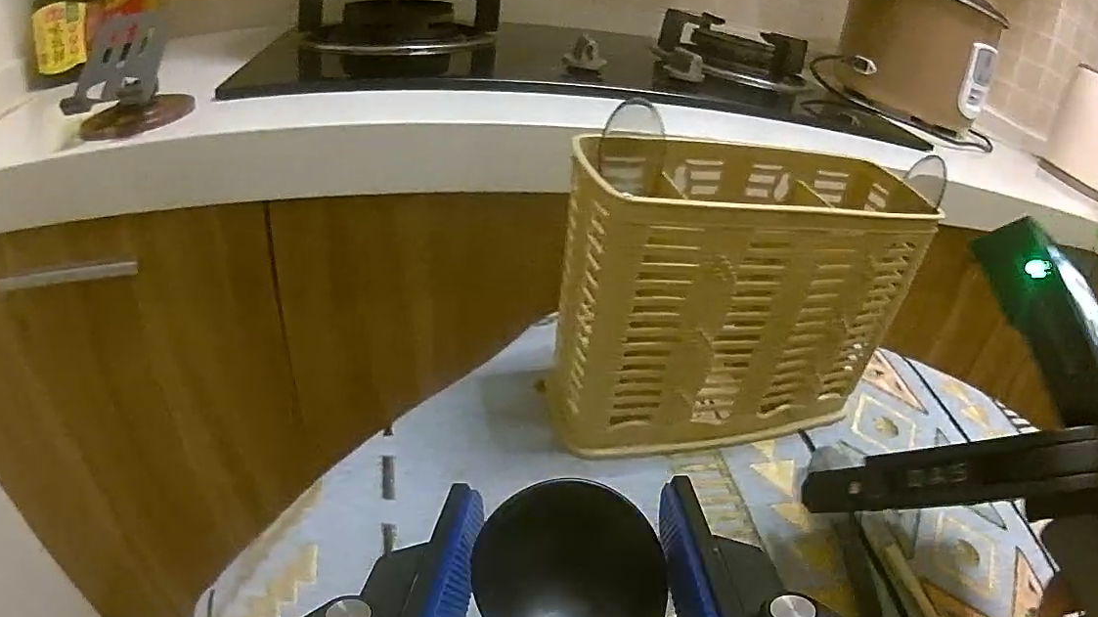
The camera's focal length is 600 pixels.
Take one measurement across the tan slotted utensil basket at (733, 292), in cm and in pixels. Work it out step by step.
Physical size ≈ 16.0 cm
Opposite edges: (729, 443), (760, 145)
Apparent size = √((760 − 729)² + (443 − 145)²) = 300 px
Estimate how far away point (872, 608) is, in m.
0.24
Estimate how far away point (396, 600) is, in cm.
8.5
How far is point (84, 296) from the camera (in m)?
0.35
